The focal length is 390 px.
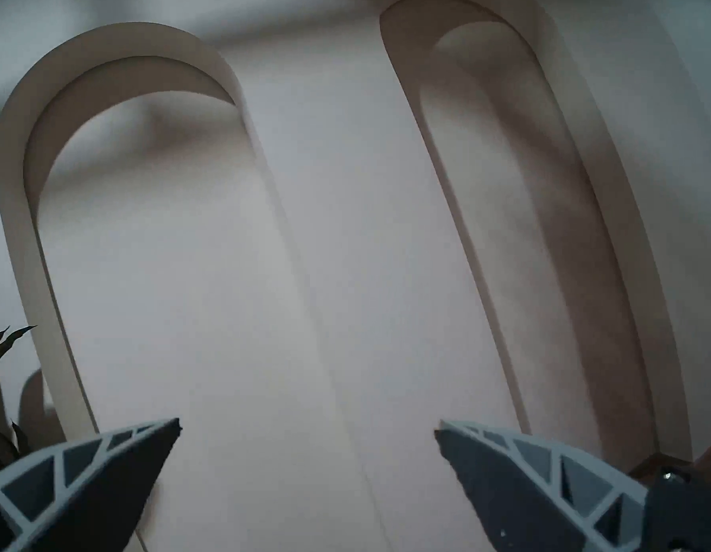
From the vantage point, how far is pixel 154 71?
4.229ft

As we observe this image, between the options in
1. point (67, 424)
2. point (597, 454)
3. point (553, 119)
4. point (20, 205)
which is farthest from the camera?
point (553, 119)

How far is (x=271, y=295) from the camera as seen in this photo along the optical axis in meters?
1.259

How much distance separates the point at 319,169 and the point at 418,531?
1.146 m

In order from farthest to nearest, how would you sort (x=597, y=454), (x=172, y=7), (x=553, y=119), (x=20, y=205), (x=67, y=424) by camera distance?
(x=553, y=119) > (x=597, y=454) > (x=172, y=7) > (x=20, y=205) > (x=67, y=424)

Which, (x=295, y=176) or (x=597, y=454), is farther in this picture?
(x=597, y=454)

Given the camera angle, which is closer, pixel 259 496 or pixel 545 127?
pixel 259 496

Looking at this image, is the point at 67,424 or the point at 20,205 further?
the point at 20,205

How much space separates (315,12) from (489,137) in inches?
31.22

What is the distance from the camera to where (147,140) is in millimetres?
1249

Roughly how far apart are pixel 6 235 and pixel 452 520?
1.600 metres

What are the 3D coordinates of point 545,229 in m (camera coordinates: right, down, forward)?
(0.755, -0.189, 1.555)

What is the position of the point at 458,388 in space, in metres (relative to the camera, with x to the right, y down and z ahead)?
(0.321, 0.339, 1.175)

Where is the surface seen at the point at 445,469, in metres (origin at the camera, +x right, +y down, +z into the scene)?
(0.285, 0.588, 1.135)

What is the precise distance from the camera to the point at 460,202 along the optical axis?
148.8 centimetres

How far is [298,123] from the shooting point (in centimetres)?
118.0

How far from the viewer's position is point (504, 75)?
162.2 centimetres

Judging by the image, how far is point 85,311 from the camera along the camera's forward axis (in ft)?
3.702

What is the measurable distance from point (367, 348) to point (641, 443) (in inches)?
54.94

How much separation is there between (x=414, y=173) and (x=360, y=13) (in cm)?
59.2

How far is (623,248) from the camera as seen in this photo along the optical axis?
61.16 inches

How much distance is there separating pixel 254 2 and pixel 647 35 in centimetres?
180.8

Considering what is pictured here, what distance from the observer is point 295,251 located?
117.1cm
